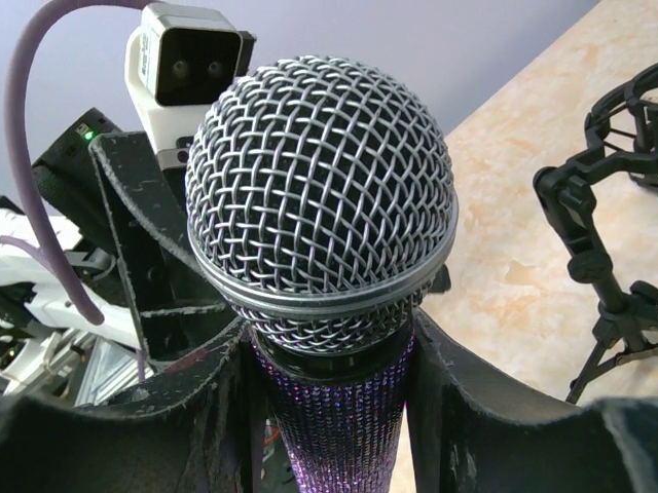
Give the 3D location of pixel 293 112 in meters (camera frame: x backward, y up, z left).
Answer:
(-0.073, 0.022, 0.006)

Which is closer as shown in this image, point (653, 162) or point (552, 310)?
point (653, 162)

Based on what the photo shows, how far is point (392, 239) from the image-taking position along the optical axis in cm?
7.5

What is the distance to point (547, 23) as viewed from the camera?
28.53 inches

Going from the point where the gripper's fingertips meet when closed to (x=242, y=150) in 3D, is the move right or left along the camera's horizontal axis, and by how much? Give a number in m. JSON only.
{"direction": "left", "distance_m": 0.018}

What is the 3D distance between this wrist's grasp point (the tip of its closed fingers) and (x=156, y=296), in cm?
9.0

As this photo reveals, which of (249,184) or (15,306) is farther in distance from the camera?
(15,306)

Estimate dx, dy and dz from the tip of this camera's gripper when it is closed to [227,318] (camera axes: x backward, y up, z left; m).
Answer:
(-0.026, -0.007, 0.043)

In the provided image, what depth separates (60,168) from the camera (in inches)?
9.85

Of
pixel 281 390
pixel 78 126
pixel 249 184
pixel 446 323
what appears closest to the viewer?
pixel 249 184

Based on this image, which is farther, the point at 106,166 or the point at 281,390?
the point at 106,166

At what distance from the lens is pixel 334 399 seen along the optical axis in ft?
0.330

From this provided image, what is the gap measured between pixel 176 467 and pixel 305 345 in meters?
0.034

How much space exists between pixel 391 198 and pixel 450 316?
42.0 cm

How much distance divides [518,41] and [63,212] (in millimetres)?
735

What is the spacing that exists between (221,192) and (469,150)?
62.5 cm

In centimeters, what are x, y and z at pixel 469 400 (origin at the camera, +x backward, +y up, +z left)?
(-7.1, -2.5, -2.3)

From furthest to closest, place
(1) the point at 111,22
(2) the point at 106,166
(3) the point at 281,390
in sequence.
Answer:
1. (1) the point at 111,22
2. (2) the point at 106,166
3. (3) the point at 281,390

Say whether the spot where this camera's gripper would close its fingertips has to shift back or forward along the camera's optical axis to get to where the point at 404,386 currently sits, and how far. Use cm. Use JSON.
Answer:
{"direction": "back", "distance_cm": 3.4}

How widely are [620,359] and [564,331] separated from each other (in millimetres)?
61

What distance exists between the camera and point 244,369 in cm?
9.9

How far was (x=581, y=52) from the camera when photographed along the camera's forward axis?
2.017ft

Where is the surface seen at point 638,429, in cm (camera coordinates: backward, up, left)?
(-3.4, -1.5, -2.5)

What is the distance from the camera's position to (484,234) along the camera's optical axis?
0.512 metres

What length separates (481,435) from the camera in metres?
0.063

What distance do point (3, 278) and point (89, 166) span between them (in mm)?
273

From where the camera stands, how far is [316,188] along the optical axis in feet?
0.235
